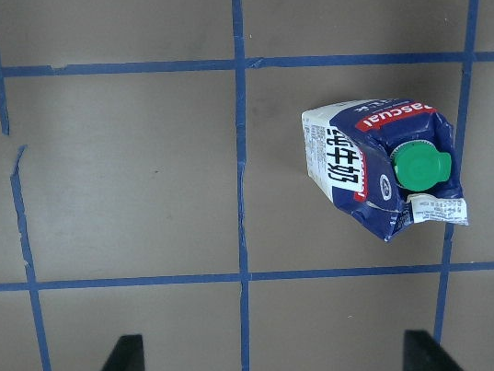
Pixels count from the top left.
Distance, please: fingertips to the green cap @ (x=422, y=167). 17.1 centimetres
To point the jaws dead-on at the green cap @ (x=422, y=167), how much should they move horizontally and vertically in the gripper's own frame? right by 10.5 centimetres, up by 5.8 centimetres
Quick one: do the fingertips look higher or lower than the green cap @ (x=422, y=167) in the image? lower
